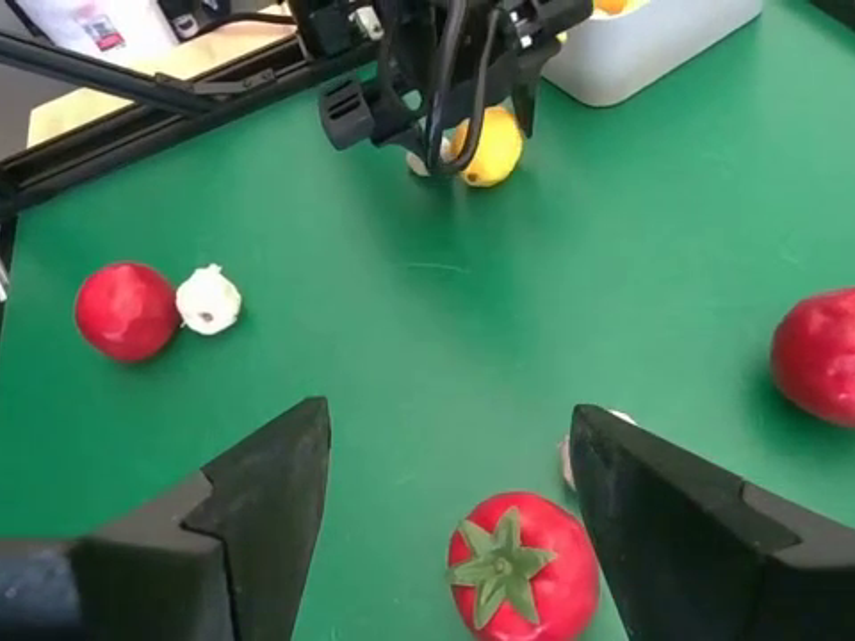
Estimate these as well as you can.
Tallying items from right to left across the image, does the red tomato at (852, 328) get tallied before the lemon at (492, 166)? Yes.
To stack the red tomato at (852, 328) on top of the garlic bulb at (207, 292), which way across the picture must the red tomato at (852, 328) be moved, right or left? Left.
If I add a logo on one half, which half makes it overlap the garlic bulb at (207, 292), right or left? Left.
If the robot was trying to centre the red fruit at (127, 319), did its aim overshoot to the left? No.
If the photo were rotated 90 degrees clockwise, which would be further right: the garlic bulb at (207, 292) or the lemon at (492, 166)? The lemon.
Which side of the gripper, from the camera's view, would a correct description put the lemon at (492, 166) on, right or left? Right.
